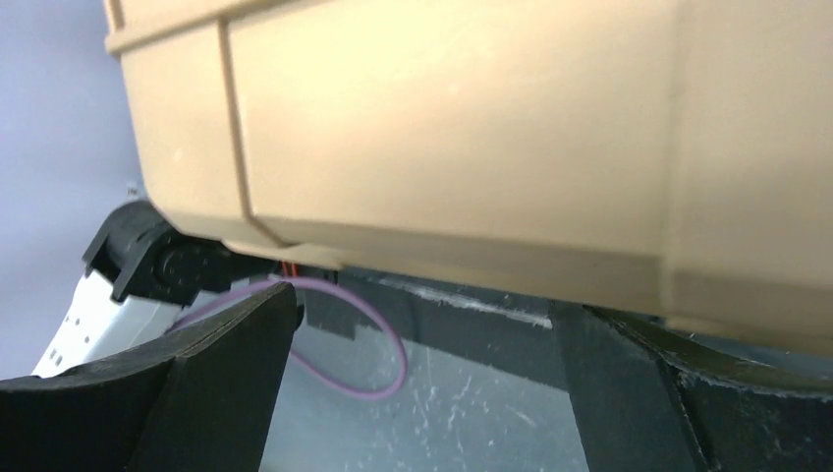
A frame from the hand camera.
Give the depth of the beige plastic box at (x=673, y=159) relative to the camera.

2.5 inches

